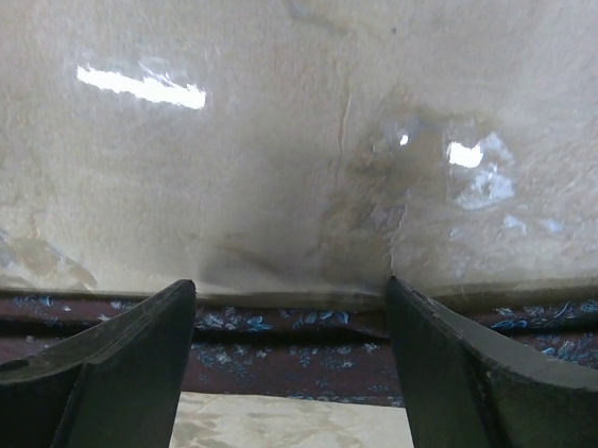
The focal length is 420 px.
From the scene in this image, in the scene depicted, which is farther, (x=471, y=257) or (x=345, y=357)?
(x=345, y=357)

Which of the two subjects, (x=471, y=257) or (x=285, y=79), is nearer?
(x=285, y=79)

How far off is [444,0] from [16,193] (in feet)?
0.485

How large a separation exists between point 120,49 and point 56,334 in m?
0.126

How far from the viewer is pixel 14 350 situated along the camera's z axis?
0.581 feet

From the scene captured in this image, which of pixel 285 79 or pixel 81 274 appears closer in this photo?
pixel 285 79

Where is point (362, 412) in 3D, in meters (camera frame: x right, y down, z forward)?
(0.029, 0.087, 0.190)

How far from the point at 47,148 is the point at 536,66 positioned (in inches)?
5.75

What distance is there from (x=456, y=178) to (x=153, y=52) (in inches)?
3.72

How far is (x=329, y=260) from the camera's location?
147 millimetres

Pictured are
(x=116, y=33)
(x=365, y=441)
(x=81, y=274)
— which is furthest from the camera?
(x=365, y=441)

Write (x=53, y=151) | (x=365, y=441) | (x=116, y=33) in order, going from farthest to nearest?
(x=365, y=441) > (x=53, y=151) > (x=116, y=33)

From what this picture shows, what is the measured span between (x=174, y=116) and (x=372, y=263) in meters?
0.080

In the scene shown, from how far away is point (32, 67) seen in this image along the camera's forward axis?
12.1cm

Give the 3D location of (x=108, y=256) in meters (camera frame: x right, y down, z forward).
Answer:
(-0.072, 0.012, 0.156)

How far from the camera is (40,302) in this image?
0.169 meters

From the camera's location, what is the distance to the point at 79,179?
0.457 feet

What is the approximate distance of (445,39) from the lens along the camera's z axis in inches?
4.21

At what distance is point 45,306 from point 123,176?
3.00 inches

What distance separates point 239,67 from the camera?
0.115m

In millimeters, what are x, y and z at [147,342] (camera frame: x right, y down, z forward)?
(-37, 29, 100)

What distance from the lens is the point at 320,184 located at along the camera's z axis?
0.432 feet

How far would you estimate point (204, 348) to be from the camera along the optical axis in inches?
6.68
